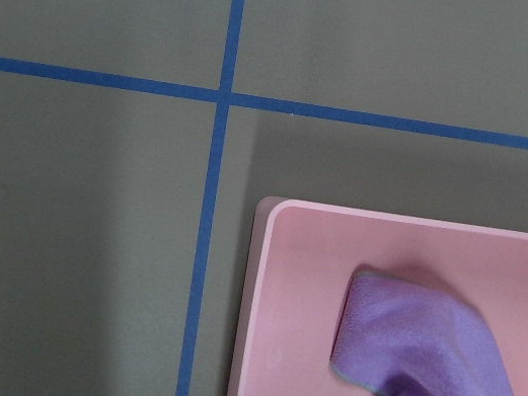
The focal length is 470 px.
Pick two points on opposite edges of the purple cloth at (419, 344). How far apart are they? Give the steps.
Actual span ≈ 14.2 cm
Opposite edges: (341, 324), (502, 366)
Span in pixels = √((502 − 341)² + (366 − 324)²) = 166 px
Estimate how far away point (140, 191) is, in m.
0.369
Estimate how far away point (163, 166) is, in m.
0.371
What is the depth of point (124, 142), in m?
0.367
